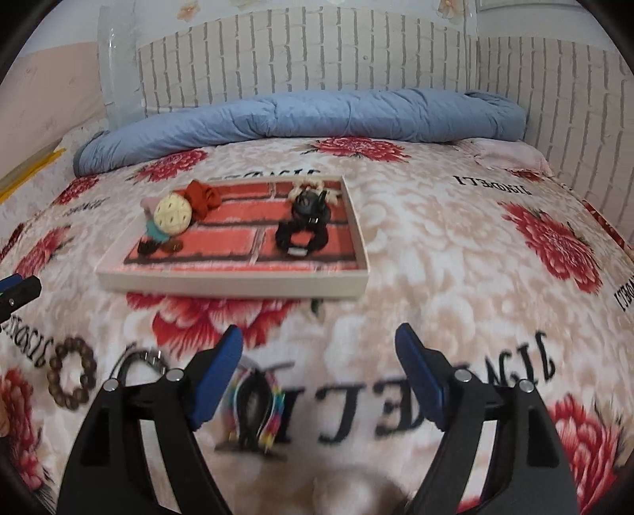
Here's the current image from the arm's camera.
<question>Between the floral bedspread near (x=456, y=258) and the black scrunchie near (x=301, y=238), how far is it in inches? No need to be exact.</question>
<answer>8</answer>
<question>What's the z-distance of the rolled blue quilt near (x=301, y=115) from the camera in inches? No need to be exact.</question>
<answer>27</answer>
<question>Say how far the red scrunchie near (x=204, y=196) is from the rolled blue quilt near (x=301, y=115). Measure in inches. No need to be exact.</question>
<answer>21</answer>
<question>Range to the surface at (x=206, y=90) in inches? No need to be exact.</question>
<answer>36</answer>
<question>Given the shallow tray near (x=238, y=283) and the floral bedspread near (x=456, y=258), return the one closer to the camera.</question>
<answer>shallow tray</answer>
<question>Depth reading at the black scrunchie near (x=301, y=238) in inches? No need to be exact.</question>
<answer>12</answer>
